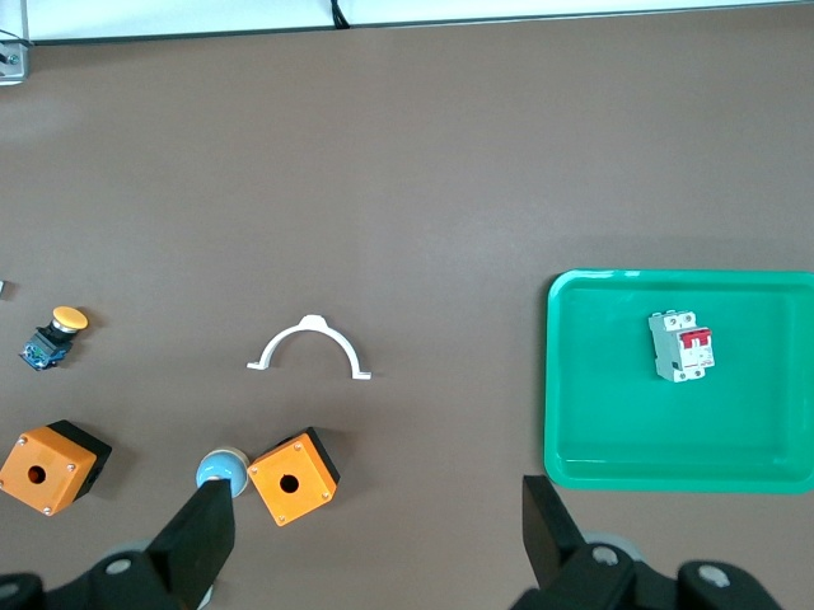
how wide the breaker located at (x=682, y=342) is?
around 6.1 cm
Measure the width of the orange box located at (x=295, y=477) from the image.
around 8.6 cm
What's the depth of the orange box located at (x=295, y=477) in this frame?
around 55.8 cm
Camera-to-breaker located at (x=682, y=342) range?
around 53.3 cm
